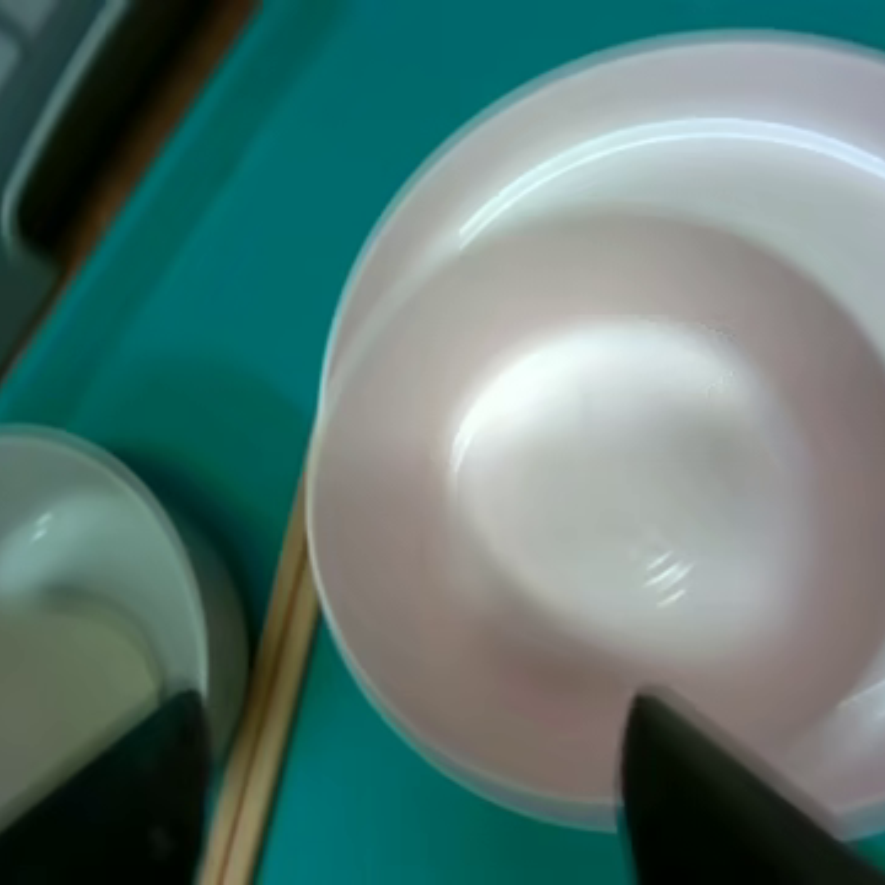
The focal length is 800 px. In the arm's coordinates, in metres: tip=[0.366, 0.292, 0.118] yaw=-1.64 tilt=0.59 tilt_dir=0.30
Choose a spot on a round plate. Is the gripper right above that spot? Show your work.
Round plate: at (790, 143)
Spot straight below the gripper: (516, 628)
Gap right in the image ≈ 0.069 m
Gap up in the image ≈ 0.119 m
Image right, in the arm's axes = (cos(yaw), sin(yaw)) = (cos(-1.64), sin(-1.64)) = (-0.069, -0.998)
Image up, in the arm's axes = (-sin(yaw), cos(yaw)) = (0.998, -0.069)
Move = gap right * image right + gap up * image up = 0.069 * (-0.069, -0.998) + 0.119 * (0.998, -0.069) = (0.114, -0.077) m
New position = tip + move = (0.366, 0.292) + (0.114, -0.077) = (0.480, 0.215) m
Distance to move = sqrt(0.114^2 + (-0.077)^2) = 0.138 m
Lined up (within 0.02 m)? 0.138 >= 0.02, so no
